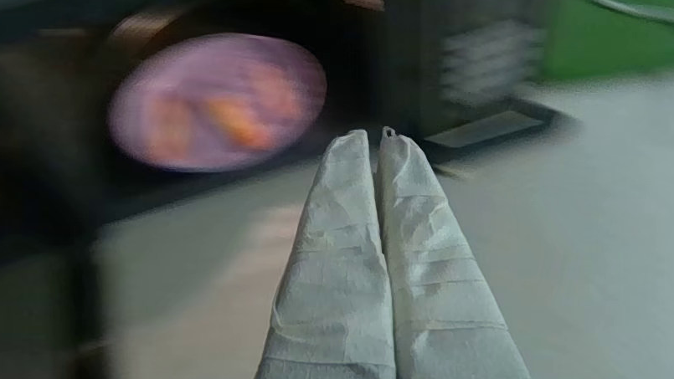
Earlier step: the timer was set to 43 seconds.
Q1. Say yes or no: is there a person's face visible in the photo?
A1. No, there is no person's face visible.

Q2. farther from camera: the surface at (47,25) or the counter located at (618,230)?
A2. The counter located at (618,230)

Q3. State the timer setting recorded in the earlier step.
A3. The timer was set to 43 seconds.

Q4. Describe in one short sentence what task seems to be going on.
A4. The gripper seems to be moving a plate of food into or out of a microwave, or working the microwave nearby.

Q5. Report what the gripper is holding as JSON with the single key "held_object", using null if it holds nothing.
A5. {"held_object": null}

